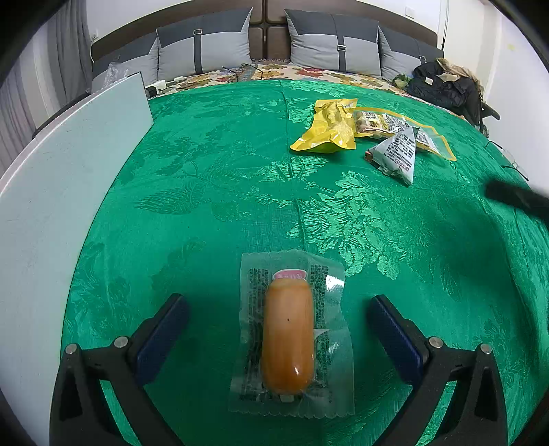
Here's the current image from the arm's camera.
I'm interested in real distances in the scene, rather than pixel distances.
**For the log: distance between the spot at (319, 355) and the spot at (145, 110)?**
Between the spot at (319, 355) and the spot at (145, 110), the distance is 0.367 m.

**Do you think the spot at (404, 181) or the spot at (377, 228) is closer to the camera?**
Of the spot at (404, 181) and the spot at (377, 228), the shallower in depth is the spot at (377, 228).

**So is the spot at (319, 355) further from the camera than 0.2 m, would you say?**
No

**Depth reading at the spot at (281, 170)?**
The spot at (281, 170) has a depth from the camera of 0.179 m.

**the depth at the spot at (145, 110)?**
The camera is separated from the spot at (145, 110) by 0.236 m.

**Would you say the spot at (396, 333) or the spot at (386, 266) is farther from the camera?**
Depth comparison of the spot at (396, 333) and the spot at (386, 266): the farther is the spot at (386, 266).

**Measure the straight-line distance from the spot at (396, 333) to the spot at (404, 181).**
distance from the spot at (396, 333) to the spot at (404, 181) is roughly 0.157 m

